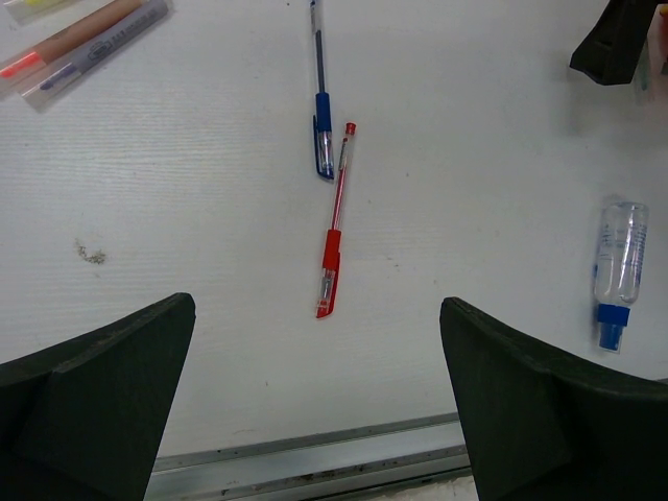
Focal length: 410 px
Query: distance from camera to the point at (353, 427)? Answer in a sentence.
Result: The point at (353, 427) sits about 30.4 cm away.
Query: Is the camera more than 18 cm away from the point at (332, 163)? Yes or no?
Result: Yes.
Query: What's the range from the camera to the point at (99, 36)? Answer in a sentence.
Result: The point at (99, 36) sits about 26.8 cm away.
Query: Report the depth value at the point at (547, 338). Tell me briefly.
Result: Maybe 34.8 cm.
Query: From the camera, how far is the point at (500, 173)? Answer in a sentence.
Result: It's roughly 34.4 cm from the lens.
Query: Determine the distance from the point at (263, 113) to the point at (500, 173). Tell me briefly.
Result: roughly 20.2 cm
Query: the depth at the point at (263, 113)? Tell me briefly.
Result: Estimated at 29.9 cm.
Query: How far is the point at (169, 170) from me, looking through this camera? Tell me briefly.
Result: Roughly 28.1 cm from the viewpoint.
